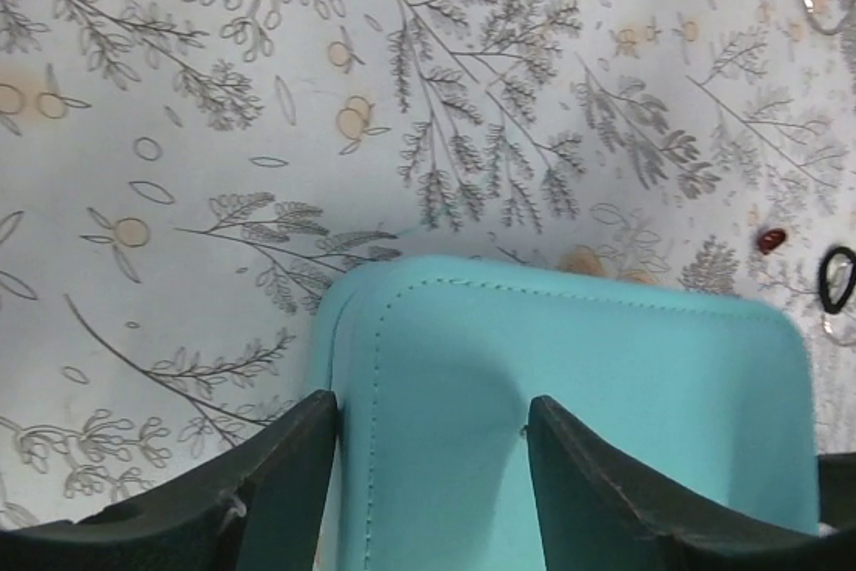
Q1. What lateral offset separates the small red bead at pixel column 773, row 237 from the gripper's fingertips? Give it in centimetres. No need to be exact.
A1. right: 19 centimetres

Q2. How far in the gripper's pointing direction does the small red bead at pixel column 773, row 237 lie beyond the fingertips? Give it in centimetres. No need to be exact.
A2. 17 centimetres

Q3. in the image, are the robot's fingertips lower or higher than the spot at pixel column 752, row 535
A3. higher

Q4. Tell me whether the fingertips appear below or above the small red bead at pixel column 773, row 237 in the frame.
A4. below

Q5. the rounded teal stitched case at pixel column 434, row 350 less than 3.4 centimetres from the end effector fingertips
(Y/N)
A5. Y

